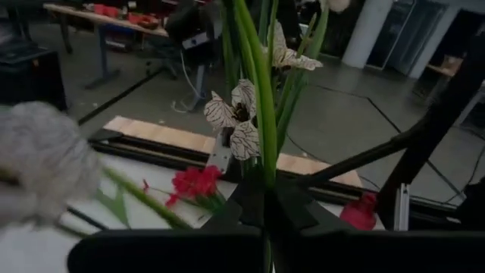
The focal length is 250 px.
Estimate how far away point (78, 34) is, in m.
4.476
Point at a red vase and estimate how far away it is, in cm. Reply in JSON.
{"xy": [358, 214], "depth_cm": 45.1}
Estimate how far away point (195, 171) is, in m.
0.573
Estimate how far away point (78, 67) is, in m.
3.259
